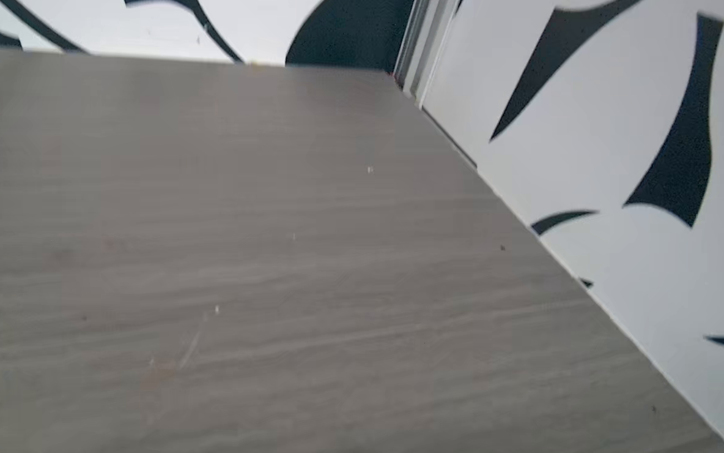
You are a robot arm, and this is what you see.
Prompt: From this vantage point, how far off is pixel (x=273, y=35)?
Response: The depth is 458 mm.

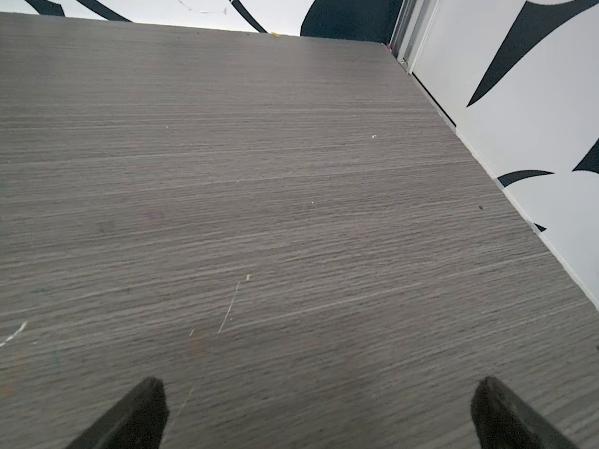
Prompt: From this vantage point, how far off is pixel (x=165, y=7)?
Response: The depth is 371 mm.

